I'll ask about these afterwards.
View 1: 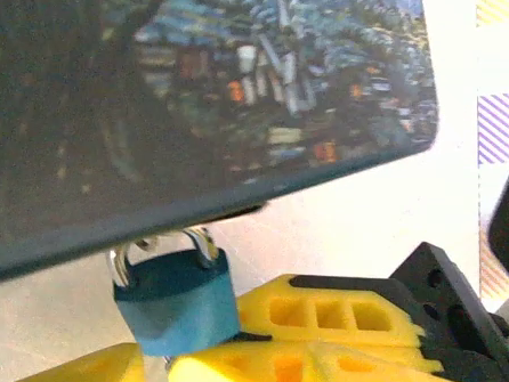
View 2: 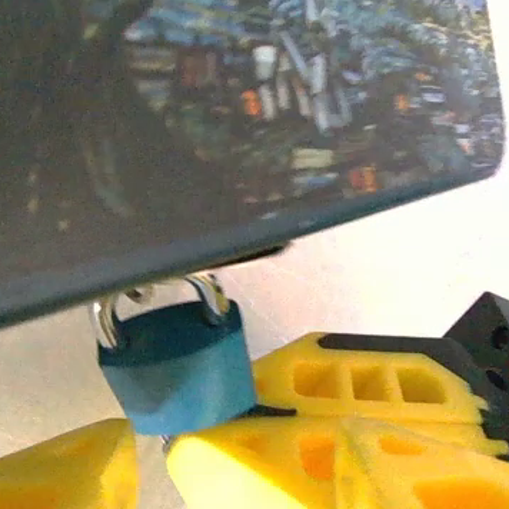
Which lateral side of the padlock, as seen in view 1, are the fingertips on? right
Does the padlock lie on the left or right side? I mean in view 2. left
